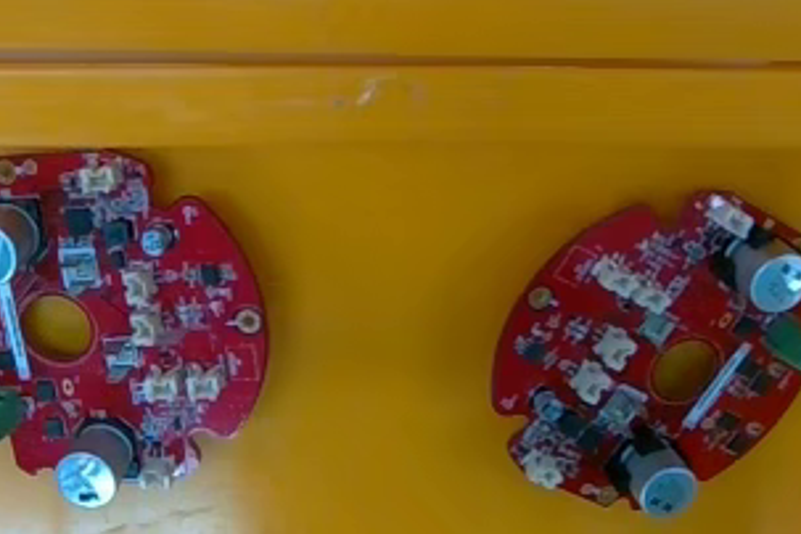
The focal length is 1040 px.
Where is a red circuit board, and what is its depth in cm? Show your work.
Position in the image: (672, 284)
Edge pixels: (528, 475), (781, 223)
Apparent size = sqrt((781 - 528)^2 + (475 - 223)^2) = 357 px
Physical size ≈ 9.2 cm
Distance from the camera = focal length * physical size / apparent size = 1040 * 9.2 / 357 = 26.8 cm
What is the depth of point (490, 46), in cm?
18.7
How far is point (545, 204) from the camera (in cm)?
26.4
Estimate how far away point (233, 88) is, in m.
0.189
